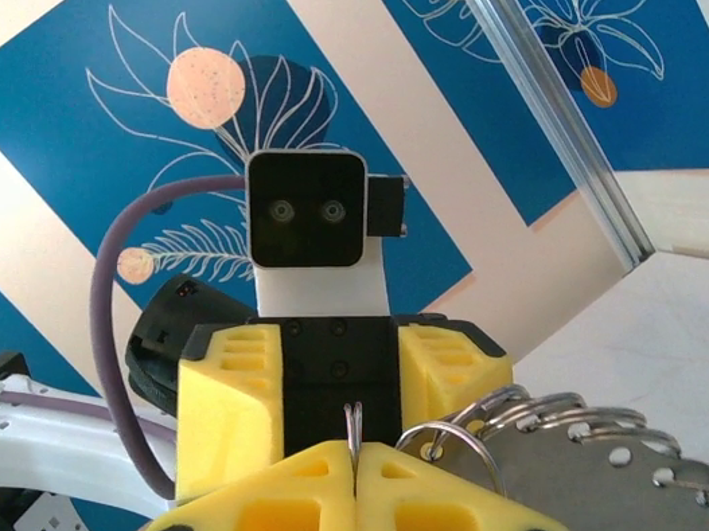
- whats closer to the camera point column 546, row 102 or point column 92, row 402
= point column 92, row 402
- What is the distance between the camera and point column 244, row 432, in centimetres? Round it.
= 11
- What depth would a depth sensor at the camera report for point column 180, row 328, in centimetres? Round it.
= 25
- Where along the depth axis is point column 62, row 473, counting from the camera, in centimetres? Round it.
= 32
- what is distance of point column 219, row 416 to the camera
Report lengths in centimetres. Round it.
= 11
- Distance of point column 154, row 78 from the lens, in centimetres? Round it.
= 69
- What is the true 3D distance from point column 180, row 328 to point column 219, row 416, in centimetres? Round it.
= 15
